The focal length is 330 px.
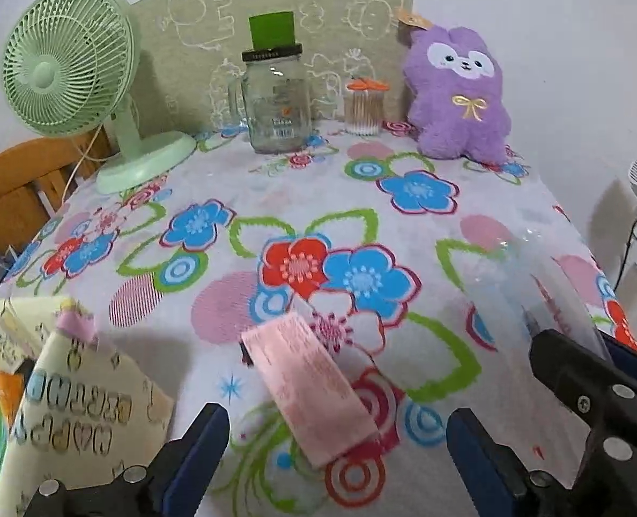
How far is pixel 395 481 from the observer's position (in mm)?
127

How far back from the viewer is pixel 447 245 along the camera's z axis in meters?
0.253

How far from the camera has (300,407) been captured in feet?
0.502

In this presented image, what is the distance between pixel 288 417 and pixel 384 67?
488mm

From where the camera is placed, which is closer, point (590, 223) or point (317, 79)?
point (317, 79)

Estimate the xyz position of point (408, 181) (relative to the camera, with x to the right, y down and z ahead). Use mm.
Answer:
(92, -83, 332)

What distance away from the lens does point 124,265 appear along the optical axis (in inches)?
10.63

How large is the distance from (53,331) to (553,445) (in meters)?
0.244

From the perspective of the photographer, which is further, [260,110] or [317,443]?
[260,110]

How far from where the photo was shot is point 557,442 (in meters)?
0.124

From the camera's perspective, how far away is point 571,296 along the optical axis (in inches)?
3.75

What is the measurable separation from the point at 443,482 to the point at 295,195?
0.274m

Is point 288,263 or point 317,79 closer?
point 288,263

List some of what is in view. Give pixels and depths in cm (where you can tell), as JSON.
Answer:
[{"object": "glass jar", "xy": [275, 105]}, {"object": "pink tissue pack", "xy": [310, 384], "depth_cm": 16.2}, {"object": "yellow gift bag", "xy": [63, 427], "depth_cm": 7.9}, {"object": "wooden chair", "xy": [10, 192]}, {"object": "green desk fan", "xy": [74, 79]}, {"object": "cotton-swab jar", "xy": [363, 105], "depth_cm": 41.2}]

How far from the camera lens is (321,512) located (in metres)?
0.119

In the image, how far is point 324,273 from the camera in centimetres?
23.7

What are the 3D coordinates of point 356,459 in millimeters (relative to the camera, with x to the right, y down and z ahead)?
(18, 97, 138)

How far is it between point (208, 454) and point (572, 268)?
0.300 metres
